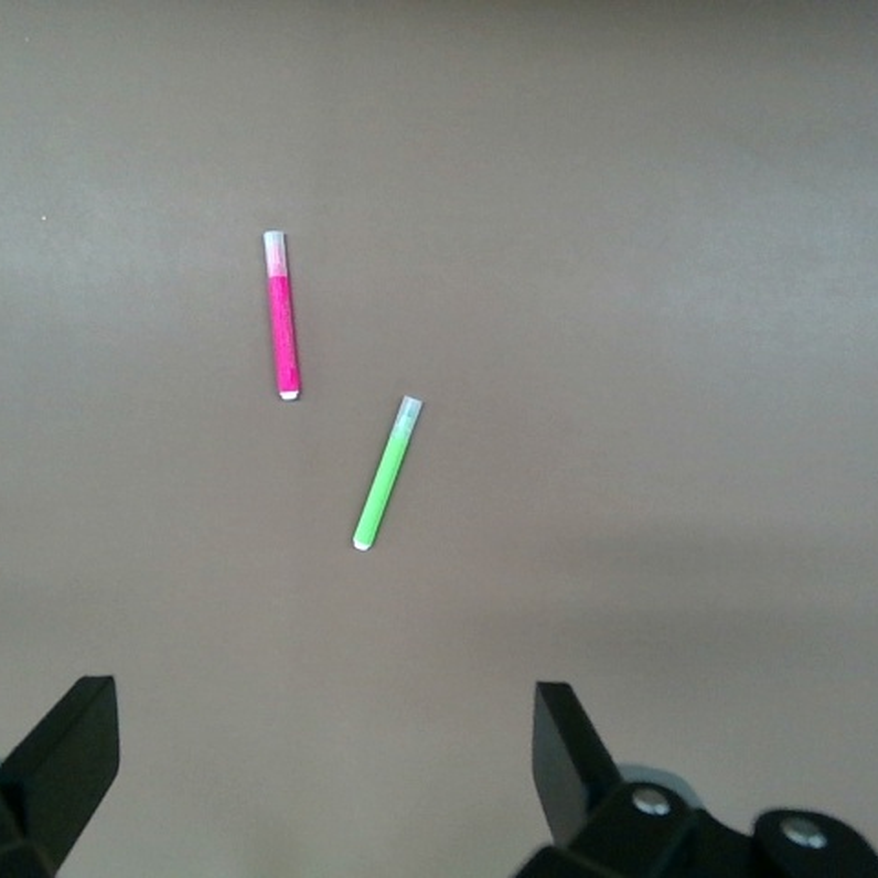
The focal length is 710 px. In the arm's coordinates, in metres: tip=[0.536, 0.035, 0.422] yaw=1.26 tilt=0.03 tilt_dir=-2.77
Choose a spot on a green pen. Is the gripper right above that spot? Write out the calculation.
Green pen: pixel (408, 410)
Going straight down, the gripper lands at: (371, 466)
Error right in the picture ≈ 0.031 m
Error up in the picture ≈ 0.047 m
Picture right, in the arm's axes = (cos(yaw), sin(yaw)) = (cos(1.26), sin(1.26)) = (0.306, 0.952)
Picture up, in the arm's axes = (-sin(yaw), cos(yaw)) = (-0.952, 0.306)
Move = error right * picture right + error up * picture up = 0.031 * (0.306, 0.952) + 0.047 * (-0.952, 0.306) = (-0.035, 0.044) m
New position = tip + move = (0.536, 0.035) + (-0.035, 0.044) = (0.501, 0.079) m
Length of the move = sqrt((-0.035)^2 + 0.044^2) = 0.056 m
Lined up (within 0.02 m)? 0.056 >= 0.02, so no
